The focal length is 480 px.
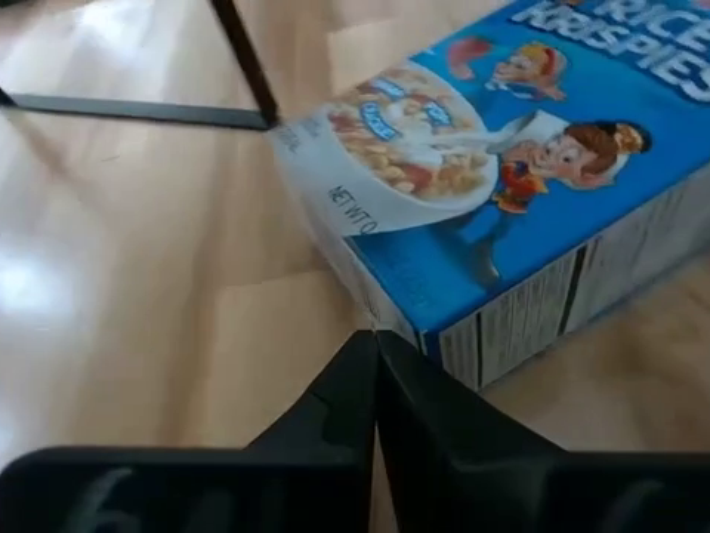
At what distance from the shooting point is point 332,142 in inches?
4.77

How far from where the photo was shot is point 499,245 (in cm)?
9.3

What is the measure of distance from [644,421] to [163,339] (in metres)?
0.13

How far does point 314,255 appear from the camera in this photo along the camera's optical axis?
15.3cm

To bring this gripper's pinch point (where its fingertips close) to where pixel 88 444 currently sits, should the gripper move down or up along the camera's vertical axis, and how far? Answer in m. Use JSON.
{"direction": "down", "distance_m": 0.030}

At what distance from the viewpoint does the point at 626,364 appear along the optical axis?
11.2 cm

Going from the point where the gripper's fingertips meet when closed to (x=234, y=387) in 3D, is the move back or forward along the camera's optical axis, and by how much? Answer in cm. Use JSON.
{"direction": "forward", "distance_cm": 2.1}

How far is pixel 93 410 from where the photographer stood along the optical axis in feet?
0.45

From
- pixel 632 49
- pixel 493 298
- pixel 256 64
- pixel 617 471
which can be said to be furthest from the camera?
pixel 256 64

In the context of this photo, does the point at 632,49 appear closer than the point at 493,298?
No

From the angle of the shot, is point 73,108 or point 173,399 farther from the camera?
point 73,108

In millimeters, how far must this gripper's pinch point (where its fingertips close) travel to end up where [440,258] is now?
29

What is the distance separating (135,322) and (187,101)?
12.5 centimetres

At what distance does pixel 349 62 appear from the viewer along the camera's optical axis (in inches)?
8.52

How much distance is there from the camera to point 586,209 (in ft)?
0.31

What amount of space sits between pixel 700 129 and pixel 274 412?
115 mm

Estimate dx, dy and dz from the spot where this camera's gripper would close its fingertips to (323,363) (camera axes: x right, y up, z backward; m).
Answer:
(-0.014, -0.006, -0.019)

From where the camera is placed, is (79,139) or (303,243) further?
(79,139)

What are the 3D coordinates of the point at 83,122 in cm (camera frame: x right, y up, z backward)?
(-14.1, 7.5, -24.2)

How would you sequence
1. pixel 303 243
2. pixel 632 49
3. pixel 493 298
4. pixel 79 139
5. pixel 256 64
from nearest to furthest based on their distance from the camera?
pixel 493 298, pixel 632 49, pixel 303 243, pixel 256 64, pixel 79 139

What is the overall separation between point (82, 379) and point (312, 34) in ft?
0.62

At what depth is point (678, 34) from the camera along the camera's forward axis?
115 millimetres

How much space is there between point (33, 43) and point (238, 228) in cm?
28.7

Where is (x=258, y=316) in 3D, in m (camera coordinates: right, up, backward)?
(-0.029, -0.015, -0.143)

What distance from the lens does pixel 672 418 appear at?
10.3 cm

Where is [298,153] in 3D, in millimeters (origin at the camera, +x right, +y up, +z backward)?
(-15, 29, -122)
